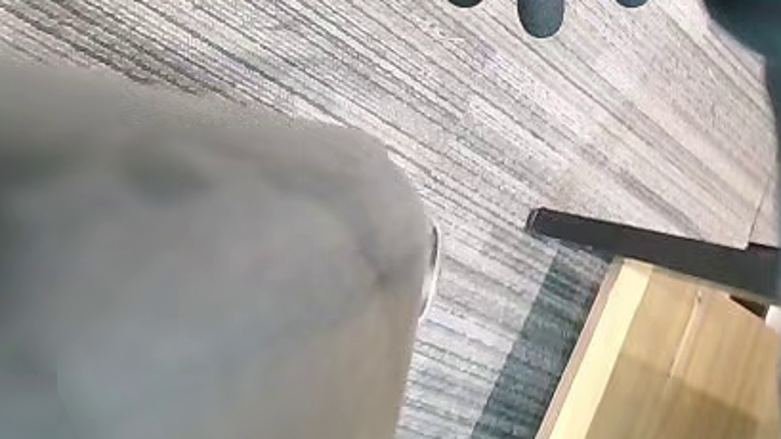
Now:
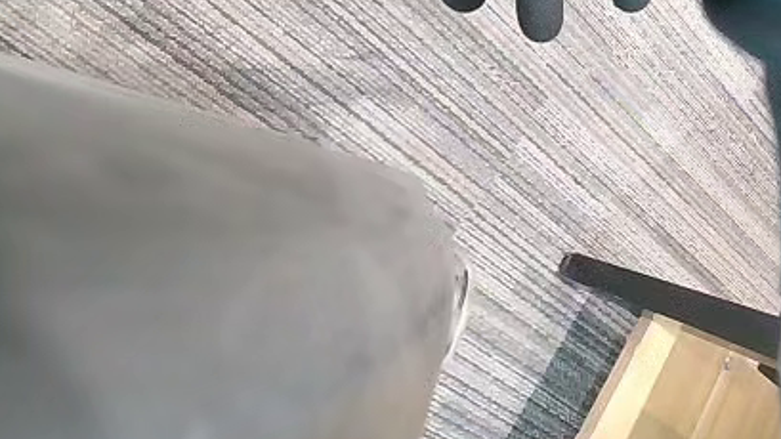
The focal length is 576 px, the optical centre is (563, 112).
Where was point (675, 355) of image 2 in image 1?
[648, 296]
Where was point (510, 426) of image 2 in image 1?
[492, 383]
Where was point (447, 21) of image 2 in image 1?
out of view
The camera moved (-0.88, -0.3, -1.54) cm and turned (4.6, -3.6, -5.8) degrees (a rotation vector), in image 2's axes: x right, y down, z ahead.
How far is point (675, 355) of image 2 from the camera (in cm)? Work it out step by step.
Same point in image 1: (648, 296)
Lens distortion: small
Corrected for the turn = (648, 296) rotated by (-4.6, 3.6, 5.8) degrees = (666, 361)
Disparity in x = 666 - 675 = -9 px, too small to triangulate
Depth by eye: about 40.0 cm
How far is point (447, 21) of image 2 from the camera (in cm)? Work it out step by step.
Same point in image 1: out of view, so can't triangulate
Depth by eye: about 43.6 cm
